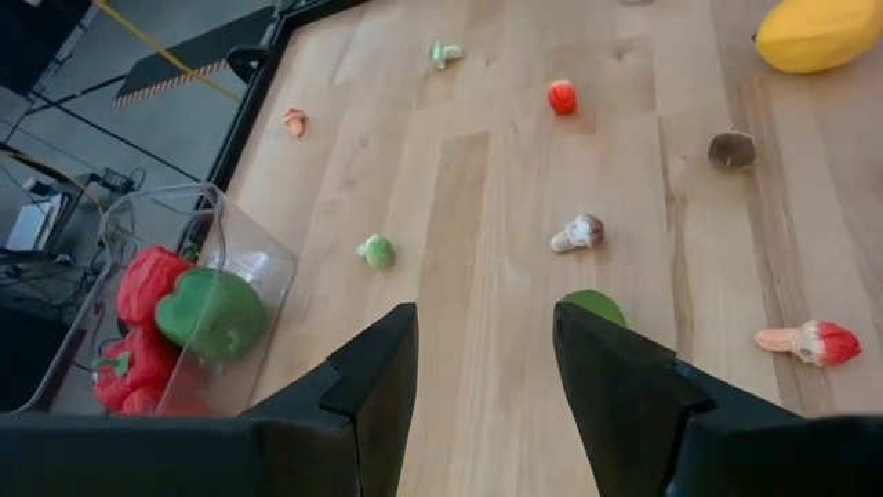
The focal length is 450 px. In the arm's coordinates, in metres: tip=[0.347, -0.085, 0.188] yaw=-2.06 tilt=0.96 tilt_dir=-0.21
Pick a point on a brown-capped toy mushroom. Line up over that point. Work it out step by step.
Brown-capped toy mushroom: pixel (731, 151)
Going straight down, the gripper lands at: (586, 446)
Gap right in the picture ≈ 0.125 m
Gap up in the picture ≈ 0.169 m
Picture right, in the arm's axes = (cos(yaw), sin(yaw)) = (cos(-2.06), sin(-2.06)) = (-0.470, -0.883)
Picture up, in the arm's axes = (-sin(yaw), cos(yaw)) = (0.883, -0.470)
Move = gap right × picture right + gap up × picture up = 0.125 × (-0.470, -0.883) + 0.169 × (0.883, -0.470) = (0.090, -0.190) m
Target = tip + move = (0.347, -0.085) + (0.090, -0.190) = (0.437, -0.275) m
Length of the move = √(0.090² + (-0.190)²) = 0.210 m
Lined up to begin with (within 0.02 m)? 0.210 ≥ 0.02, so no
